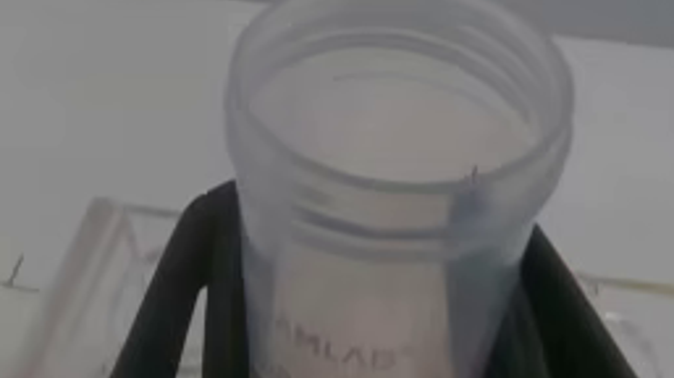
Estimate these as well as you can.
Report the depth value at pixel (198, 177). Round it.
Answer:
About 29 centimeters
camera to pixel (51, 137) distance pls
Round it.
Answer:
About 30 centimeters
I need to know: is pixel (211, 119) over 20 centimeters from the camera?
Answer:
Yes
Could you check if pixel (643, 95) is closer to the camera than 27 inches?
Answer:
Yes
